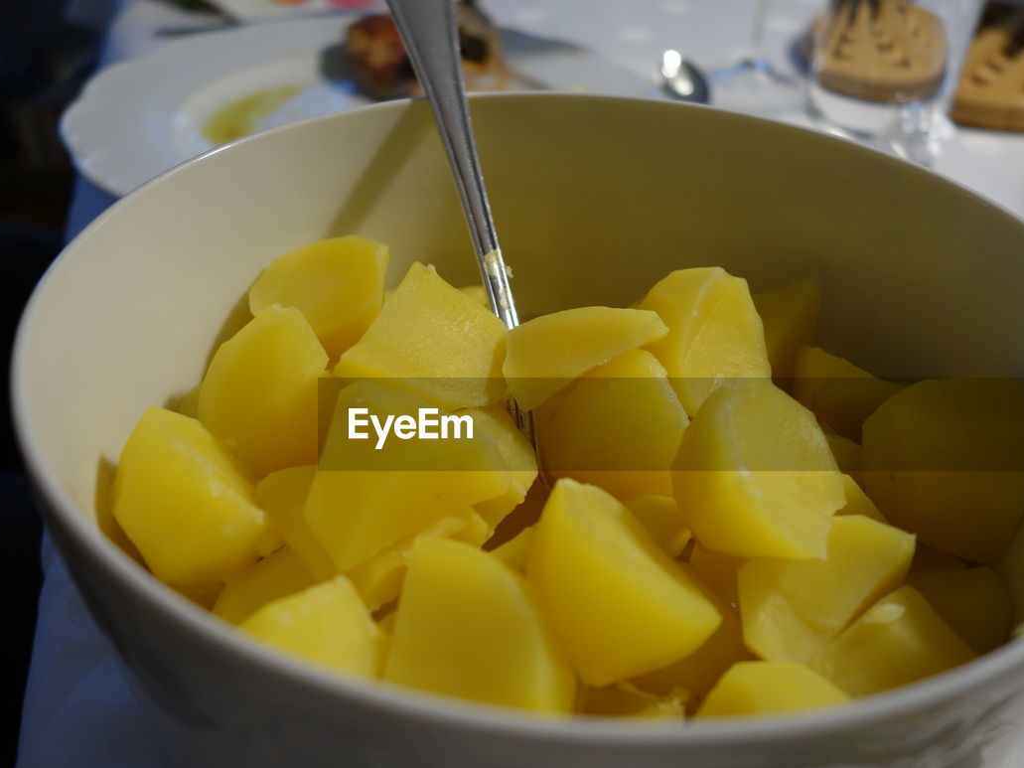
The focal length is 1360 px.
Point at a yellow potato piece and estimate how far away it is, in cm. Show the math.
Pixel: (613, 589)
Opposite edges: (549, 495), (668, 663)
Size in the image = sqrt((668 - 549)^2 + (663 - 495)^2) = 206 px
Physical size ≈ 4.0 cm
Distance = focal length * physical size / size in the image = 1360 * 4.0 / 206 = 26.4 cm
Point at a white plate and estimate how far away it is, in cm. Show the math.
Pixel: (258, 62)
Opposite edges: (65, 117), (645, 81)
Size in the image = sqrt((645 - 65)^2 + (117 - 81)^2) = 581 px
Physical size ≈ 25.6 cm
Distance = focal length * physical size / size in the image = 1360 * 25.6 / 581 = 59.9 cm
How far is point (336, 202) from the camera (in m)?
0.376
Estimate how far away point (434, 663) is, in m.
0.255
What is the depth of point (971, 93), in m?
0.626
